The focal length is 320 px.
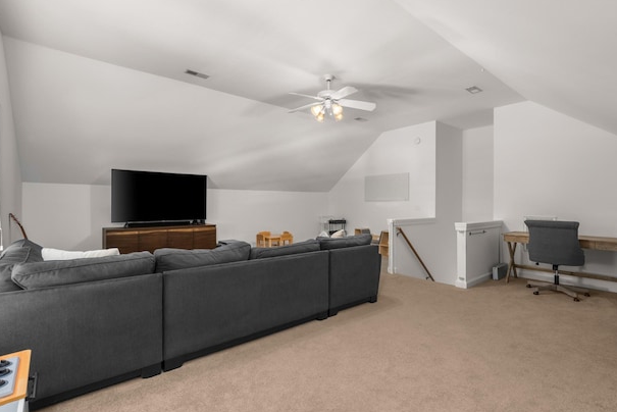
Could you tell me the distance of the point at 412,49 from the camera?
138 inches

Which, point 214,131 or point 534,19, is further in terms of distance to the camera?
point 214,131

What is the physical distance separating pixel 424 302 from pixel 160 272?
2825 millimetres

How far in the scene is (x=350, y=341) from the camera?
2621 millimetres

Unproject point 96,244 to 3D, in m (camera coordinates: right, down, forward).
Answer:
(-3.72, 0.67, 5.56)

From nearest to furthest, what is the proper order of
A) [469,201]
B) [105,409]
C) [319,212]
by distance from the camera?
[105,409], [469,201], [319,212]

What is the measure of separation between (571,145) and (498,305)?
277cm

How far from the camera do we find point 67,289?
181 centimetres

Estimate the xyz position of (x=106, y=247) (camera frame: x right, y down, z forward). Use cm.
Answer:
(-334, 69, 525)

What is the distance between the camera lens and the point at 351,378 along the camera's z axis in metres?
2.07

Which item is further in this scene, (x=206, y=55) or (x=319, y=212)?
(x=319, y=212)

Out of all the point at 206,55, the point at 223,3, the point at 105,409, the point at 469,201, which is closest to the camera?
the point at 105,409

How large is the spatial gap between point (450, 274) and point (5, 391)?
6888mm

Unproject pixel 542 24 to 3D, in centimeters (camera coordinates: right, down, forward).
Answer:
(130, -101, 182)

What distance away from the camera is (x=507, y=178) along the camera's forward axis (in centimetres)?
527

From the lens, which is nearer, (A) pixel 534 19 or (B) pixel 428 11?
(A) pixel 534 19

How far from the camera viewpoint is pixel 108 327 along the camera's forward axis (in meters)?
1.91

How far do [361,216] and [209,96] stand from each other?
4.54m

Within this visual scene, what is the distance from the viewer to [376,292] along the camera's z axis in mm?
3607

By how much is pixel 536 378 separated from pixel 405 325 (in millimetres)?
1050

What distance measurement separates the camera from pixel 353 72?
4133 mm

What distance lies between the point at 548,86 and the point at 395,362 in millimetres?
2984

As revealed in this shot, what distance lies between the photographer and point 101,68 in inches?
155
